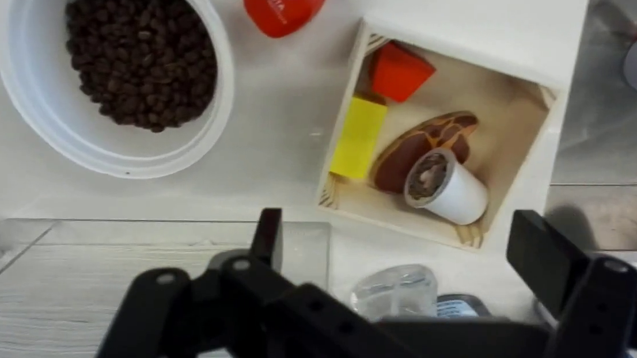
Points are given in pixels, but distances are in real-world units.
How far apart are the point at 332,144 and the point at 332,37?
84mm

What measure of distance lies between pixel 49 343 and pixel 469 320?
11.15 inches

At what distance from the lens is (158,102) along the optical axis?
307 mm

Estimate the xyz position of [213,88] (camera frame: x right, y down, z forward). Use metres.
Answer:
(-0.075, -0.066, 0.304)

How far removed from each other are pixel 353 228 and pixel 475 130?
5.18 inches

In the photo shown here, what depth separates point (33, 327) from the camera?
285 millimetres

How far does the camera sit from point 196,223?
15.05 inches

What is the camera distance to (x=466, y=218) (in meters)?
0.317

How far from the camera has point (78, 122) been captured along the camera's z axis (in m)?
0.299

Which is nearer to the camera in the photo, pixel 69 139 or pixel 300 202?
pixel 69 139

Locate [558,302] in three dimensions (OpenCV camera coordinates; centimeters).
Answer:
(7.3, 3.7, 12.8)

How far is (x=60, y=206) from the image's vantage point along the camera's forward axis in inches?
15.12

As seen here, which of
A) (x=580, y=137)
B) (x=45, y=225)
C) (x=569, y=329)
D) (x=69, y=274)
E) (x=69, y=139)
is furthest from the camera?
(x=580, y=137)

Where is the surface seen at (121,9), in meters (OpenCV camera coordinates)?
(-0.128, -0.111, 0.274)

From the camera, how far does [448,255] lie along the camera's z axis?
38.7 cm

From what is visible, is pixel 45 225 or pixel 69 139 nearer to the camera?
pixel 69 139

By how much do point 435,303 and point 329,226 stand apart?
0.128 metres

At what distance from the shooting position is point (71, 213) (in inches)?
15.21

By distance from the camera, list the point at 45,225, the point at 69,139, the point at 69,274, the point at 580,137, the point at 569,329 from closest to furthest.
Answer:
1. the point at 569,329
2. the point at 69,139
3. the point at 69,274
4. the point at 45,225
5. the point at 580,137

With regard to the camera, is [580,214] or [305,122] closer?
[305,122]

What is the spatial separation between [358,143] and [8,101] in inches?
11.28

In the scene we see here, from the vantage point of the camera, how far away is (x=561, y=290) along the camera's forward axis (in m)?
0.127

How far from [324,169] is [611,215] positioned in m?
1.111
